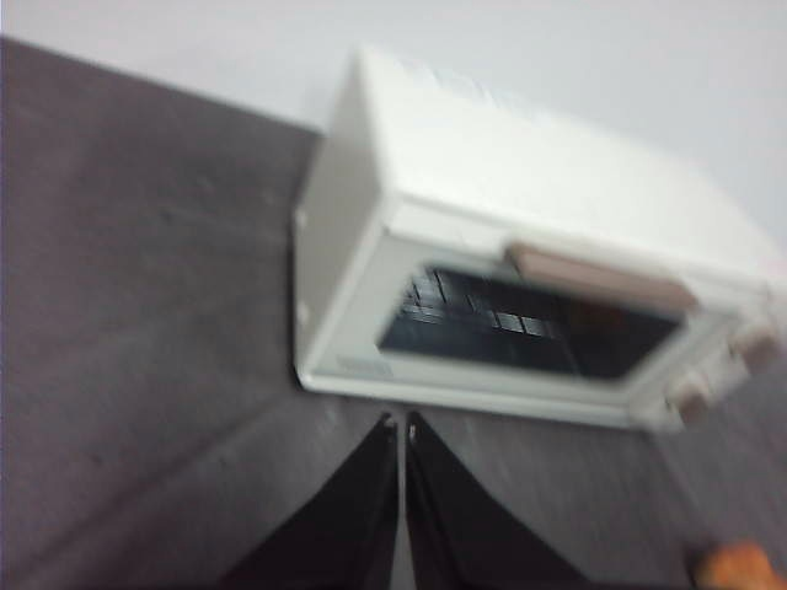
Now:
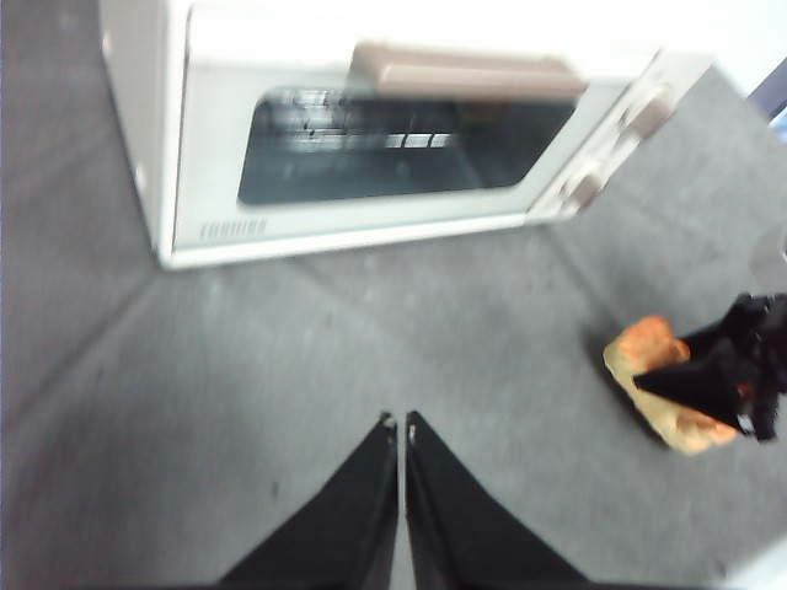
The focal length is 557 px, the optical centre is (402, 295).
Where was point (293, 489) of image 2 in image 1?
out of view
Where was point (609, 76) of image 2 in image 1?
[715, 296]
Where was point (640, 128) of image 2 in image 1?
[745, 348]
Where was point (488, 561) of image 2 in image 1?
on the gripper
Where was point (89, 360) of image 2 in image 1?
[218, 454]
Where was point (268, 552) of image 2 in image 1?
on the gripper
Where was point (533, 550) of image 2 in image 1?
on the gripper
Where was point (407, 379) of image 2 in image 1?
hidden
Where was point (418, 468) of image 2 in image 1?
on the gripper
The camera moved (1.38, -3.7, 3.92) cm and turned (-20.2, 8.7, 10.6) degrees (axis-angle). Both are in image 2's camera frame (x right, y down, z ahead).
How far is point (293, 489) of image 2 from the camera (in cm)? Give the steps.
Match in image 1: out of view, so can't triangulate
Estimated depth ≈ 32.4 cm
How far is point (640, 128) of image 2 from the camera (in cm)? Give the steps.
Match in image 1: (745, 348)
Lens distortion: small
Without the rotation = (745, 348) rotated by (20.2, -8.7, -10.6) degrees = (636, 97)
Disparity in y = 97 − 128 = -31 px
Pixels from centre = 97 − 295 = -198 px
Depth = (focal length × move down − pixels from centre × move ahead) ÷ disparity = (557 × (-3.7) − (-198) × 3.92) ÷ (-31) = (-2060.9 − (-776.16)) ÷ (-31) = -1284.74 ÷ (-31) = 41.4 cm
